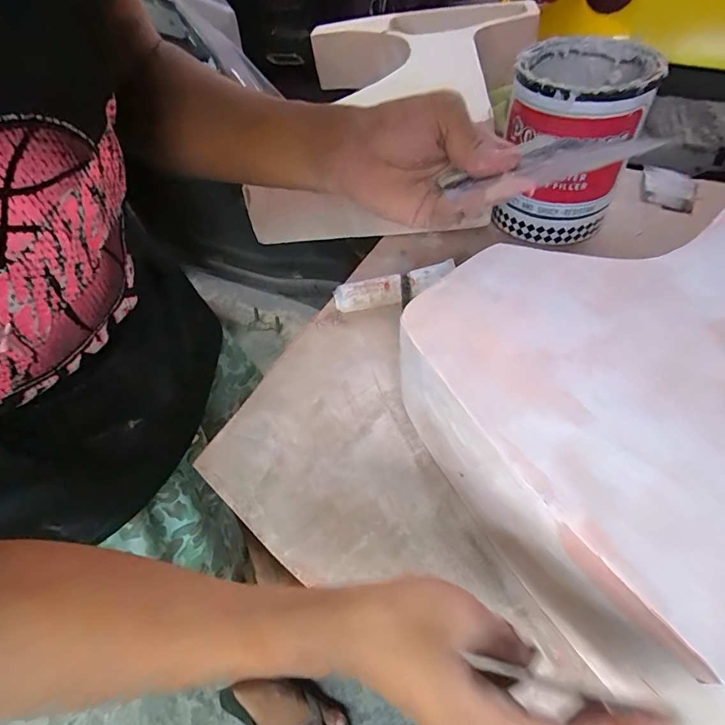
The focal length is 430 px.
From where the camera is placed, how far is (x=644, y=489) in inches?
10.68

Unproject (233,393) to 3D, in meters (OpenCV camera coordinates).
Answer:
(-0.183, 0.044, 0.614)

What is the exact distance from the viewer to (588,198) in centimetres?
56.9

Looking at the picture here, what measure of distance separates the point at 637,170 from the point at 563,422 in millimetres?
631

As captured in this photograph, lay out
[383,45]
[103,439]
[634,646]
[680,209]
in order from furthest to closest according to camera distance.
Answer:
[383,45] → [680,209] → [103,439] → [634,646]

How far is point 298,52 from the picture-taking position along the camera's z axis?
7.716ft

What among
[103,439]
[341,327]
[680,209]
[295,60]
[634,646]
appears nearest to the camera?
[634,646]

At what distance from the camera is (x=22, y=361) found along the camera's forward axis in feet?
0.86

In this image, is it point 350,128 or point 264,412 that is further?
point 264,412

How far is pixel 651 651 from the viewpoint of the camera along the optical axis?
9.48 inches

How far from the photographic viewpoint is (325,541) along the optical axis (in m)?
0.39

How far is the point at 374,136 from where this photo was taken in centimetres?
28.7

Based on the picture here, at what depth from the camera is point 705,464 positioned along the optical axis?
0.914 ft

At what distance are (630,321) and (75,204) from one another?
39.7cm

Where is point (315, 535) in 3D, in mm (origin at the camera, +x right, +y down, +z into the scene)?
(-42, 156, 392)

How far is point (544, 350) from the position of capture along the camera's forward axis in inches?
13.63

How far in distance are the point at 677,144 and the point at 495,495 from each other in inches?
36.75

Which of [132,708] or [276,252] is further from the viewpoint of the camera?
[276,252]

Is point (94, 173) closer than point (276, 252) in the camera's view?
Yes

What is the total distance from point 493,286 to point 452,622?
0.28 meters

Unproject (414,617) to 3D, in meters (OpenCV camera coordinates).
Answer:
(0.027, 0.132, 0.225)

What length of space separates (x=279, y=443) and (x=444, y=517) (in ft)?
0.60

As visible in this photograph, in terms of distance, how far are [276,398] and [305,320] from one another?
1.12m
